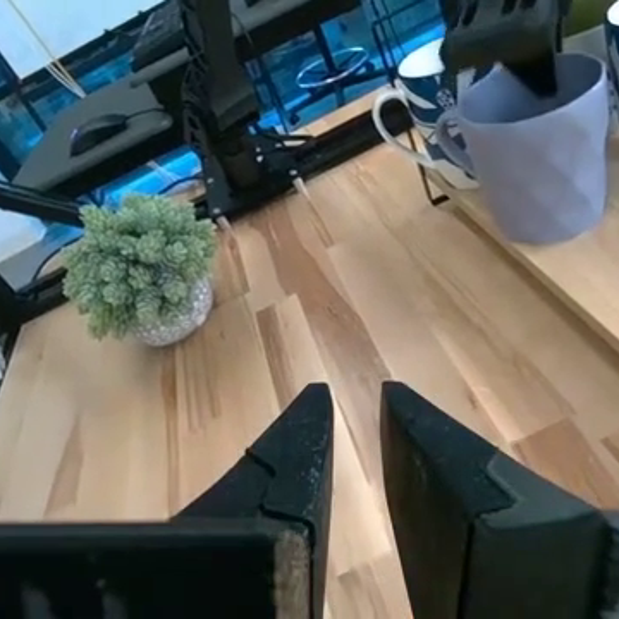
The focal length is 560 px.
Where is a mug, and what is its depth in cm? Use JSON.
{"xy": [532, 136], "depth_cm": 33.4}
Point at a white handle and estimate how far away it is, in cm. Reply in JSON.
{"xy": [418, 160], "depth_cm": 48.5}
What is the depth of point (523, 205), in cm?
37.3
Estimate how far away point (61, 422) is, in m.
0.540
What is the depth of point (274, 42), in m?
0.930
